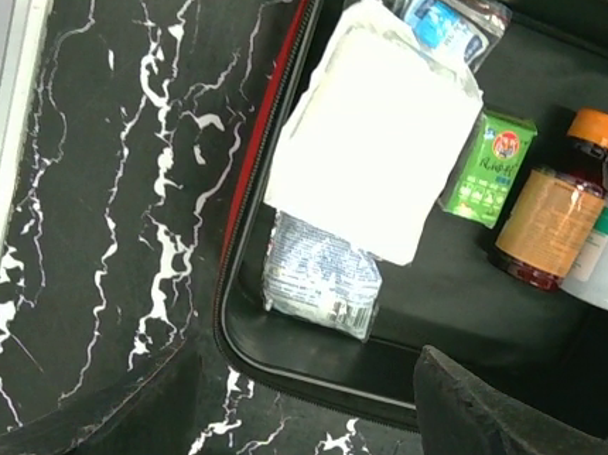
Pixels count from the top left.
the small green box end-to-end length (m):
0.06
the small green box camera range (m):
0.31
